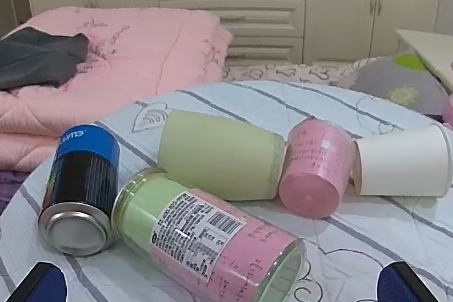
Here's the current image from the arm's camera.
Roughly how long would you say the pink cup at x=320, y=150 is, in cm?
approx. 9 cm
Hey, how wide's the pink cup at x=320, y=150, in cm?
approx. 6 cm
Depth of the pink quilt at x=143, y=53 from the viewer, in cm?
approx. 113 cm
